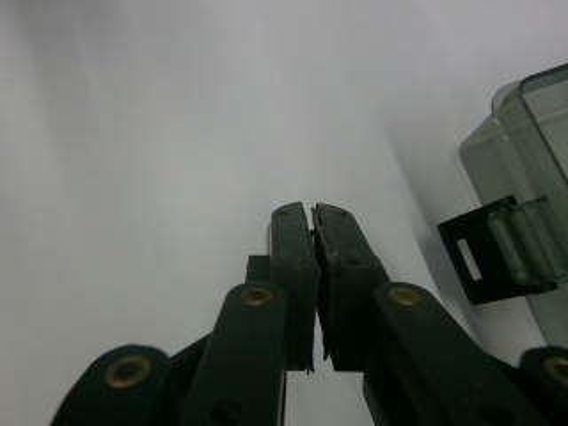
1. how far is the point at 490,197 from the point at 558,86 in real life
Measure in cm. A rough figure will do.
4
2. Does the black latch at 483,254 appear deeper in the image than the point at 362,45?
No
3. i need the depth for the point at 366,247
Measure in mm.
81
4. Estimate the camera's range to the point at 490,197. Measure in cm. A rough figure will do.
13
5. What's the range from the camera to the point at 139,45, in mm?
153
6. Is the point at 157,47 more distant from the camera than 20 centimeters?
No
